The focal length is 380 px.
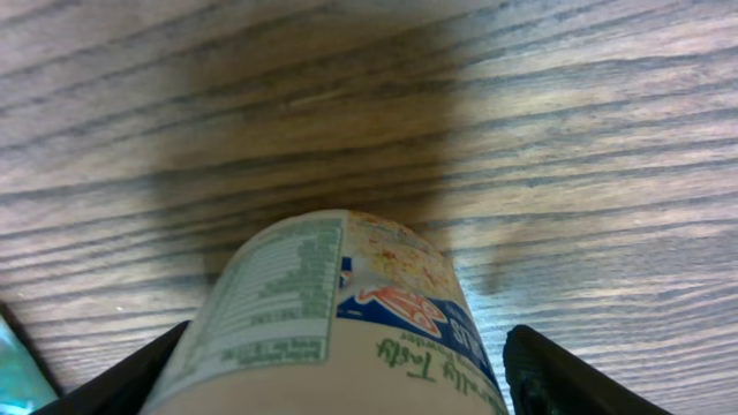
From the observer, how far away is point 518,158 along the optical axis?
9.0 cm

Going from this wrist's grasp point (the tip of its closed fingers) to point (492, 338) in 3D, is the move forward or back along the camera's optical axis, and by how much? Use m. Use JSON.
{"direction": "forward", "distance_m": 0.020}

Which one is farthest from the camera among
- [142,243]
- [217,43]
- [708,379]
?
[708,379]

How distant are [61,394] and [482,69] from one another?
0.534 feet

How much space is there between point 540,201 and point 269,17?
77mm

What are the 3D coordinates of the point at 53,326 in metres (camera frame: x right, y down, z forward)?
(-0.094, 0.036, 0.111)

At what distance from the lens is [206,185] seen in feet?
0.30

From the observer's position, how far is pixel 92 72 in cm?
8.1

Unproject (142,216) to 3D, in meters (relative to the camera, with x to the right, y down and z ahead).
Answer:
(-0.058, 0.003, 0.096)

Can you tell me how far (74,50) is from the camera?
0.08 m

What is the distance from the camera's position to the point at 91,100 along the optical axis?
84mm

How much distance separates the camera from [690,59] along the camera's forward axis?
81 millimetres

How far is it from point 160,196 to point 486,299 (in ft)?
0.30

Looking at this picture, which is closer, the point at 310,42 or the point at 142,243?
the point at 310,42

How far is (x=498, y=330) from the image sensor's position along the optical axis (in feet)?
0.37

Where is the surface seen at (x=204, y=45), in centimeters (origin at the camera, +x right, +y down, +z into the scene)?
(-3.4, -3.4, 7.9)

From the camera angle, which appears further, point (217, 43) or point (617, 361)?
point (617, 361)

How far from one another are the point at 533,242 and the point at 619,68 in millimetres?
46

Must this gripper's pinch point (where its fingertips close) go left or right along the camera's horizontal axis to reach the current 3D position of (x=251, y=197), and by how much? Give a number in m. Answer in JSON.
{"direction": "left", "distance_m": 0.028}

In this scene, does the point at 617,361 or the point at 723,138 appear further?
the point at 617,361

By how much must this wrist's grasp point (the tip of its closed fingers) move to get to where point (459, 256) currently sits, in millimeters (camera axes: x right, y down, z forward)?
(26, -21, 7)

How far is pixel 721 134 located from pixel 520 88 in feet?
0.17

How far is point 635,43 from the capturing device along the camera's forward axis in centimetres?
7.9

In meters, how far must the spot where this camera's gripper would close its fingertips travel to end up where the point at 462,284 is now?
0.03

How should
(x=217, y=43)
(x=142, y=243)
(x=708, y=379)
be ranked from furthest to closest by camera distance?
(x=708, y=379) → (x=142, y=243) → (x=217, y=43)

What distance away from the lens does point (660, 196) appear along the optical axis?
0.310ft

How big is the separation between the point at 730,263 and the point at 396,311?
4.13 inches
